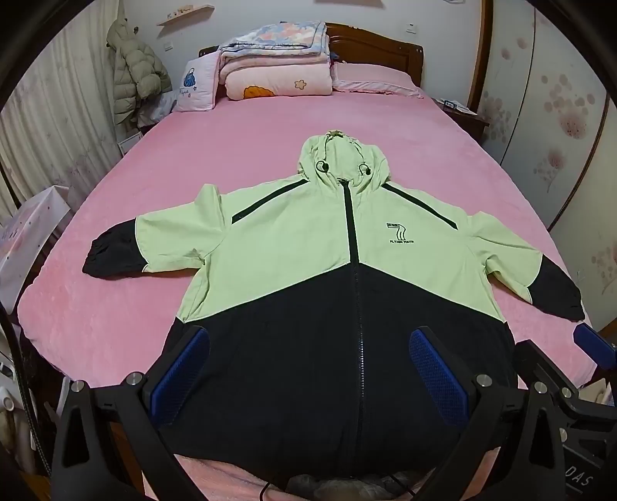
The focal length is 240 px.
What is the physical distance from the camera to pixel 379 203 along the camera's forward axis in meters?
0.497

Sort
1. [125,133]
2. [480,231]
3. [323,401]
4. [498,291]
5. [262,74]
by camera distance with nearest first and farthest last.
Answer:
[323,401] → [498,291] → [480,231] → [262,74] → [125,133]

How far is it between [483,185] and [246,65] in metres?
1.307

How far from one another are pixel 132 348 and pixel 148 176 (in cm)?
60.8

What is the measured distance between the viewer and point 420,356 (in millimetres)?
93

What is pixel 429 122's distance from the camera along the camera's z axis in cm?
90.0

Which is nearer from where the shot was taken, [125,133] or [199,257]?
[199,257]

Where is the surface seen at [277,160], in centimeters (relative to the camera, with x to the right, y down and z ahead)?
(-8.8, -28.9, 63.3)

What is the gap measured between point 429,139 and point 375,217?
1.977 feet

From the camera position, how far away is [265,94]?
1.091 m

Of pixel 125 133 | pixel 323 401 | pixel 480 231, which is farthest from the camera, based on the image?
pixel 125 133

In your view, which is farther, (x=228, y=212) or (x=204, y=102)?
(x=204, y=102)

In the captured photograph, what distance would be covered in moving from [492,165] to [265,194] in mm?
874

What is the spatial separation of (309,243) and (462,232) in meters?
0.327

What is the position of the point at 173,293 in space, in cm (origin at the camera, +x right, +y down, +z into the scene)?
(-23.3, 5.6, 36.4)

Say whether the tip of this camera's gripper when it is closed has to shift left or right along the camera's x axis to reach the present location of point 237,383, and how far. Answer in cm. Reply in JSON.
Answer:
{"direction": "left", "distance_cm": 9.0}

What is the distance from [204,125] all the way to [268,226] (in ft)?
2.653

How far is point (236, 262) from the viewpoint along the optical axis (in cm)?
38.7

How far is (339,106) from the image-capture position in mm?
981

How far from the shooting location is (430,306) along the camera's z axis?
330 millimetres

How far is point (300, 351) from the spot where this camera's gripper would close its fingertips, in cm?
18.5

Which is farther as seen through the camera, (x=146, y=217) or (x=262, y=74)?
(x=262, y=74)

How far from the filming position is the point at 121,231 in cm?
46.0

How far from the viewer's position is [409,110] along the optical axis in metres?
1.001

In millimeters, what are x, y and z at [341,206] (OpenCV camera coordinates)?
(70, -116, 487)

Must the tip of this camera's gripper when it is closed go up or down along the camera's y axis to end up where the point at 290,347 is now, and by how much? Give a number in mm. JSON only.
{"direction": "down", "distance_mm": 79}

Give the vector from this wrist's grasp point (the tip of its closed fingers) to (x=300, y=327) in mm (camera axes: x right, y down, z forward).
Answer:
(-10, 55, 185)
